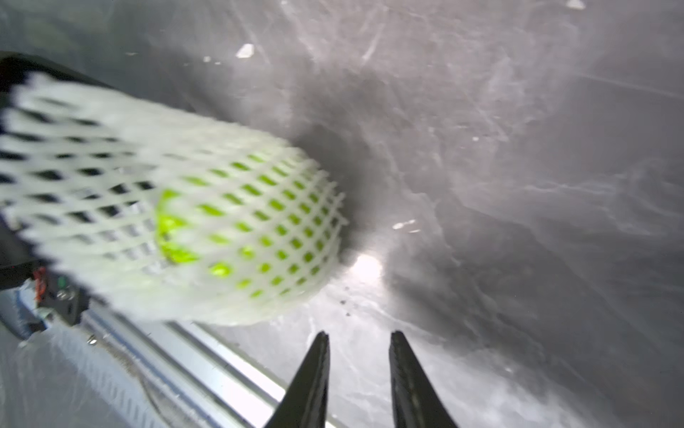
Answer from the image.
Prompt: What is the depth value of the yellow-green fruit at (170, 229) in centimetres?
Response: 7.8

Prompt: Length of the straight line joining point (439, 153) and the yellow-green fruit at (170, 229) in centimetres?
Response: 11.6

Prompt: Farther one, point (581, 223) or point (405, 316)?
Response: point (405, 316)

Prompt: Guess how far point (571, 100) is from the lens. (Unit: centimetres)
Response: 10.1

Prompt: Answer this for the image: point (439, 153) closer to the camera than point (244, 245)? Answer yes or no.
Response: no

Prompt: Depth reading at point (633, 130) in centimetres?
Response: 9.4

